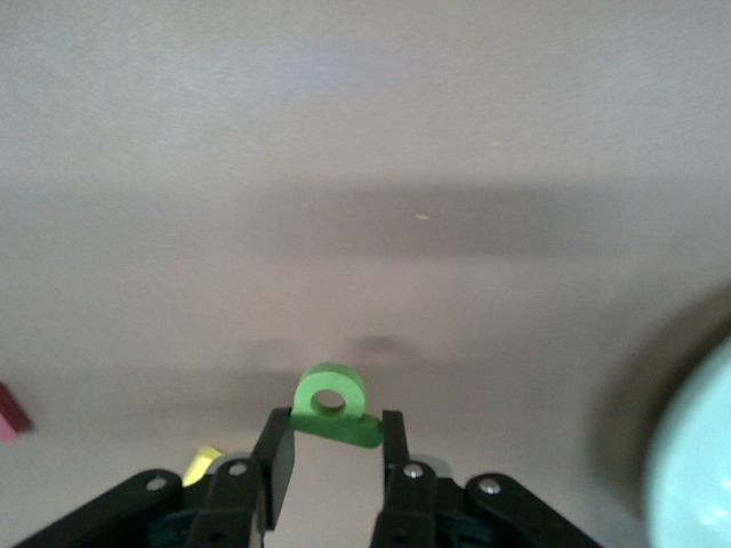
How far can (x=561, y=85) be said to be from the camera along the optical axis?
0.17m

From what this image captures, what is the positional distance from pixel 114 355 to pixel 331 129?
0.14m

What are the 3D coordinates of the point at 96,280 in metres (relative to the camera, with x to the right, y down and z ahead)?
(-0.113, 0.002, 0.183)

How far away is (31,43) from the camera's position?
0.515 feet

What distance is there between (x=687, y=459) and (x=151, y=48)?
0.29 m

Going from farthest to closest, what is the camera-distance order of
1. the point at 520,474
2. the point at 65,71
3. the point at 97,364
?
the point at 520,474 > the point at 97,364 > the point at 65,71

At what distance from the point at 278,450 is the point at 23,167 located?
147 mm

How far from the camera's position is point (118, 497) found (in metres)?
0.10

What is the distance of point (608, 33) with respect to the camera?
163 millimetres

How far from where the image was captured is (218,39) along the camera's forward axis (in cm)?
15.9

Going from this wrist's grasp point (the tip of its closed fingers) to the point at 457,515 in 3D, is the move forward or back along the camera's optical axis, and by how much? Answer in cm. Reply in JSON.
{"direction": "back", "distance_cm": 5.8}

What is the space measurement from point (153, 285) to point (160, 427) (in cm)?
6.9

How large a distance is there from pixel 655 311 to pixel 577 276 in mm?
41

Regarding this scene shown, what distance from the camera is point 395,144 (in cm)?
17.2

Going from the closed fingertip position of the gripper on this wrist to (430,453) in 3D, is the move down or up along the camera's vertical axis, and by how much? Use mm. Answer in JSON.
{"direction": "down", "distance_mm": 26}

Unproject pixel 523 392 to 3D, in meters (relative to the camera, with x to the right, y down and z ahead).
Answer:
(0.072, 0.054, 0.205)

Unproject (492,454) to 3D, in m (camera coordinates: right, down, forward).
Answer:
(0.061, 0.087, 0.214)

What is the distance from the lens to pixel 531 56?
16.4 centimetres

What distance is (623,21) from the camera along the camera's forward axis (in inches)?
6.38

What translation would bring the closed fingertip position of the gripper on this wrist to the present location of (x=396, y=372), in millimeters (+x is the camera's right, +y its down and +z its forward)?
(24, -16, 36)

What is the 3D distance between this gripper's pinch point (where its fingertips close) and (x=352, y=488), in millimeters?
70

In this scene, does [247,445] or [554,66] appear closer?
[554,66]

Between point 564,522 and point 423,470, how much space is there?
3.5cm

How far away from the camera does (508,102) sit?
0.17m

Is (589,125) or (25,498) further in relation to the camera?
(25,498)

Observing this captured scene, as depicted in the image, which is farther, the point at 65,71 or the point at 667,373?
the point at 667,373

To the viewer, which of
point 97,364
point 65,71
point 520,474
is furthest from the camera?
point 520,474
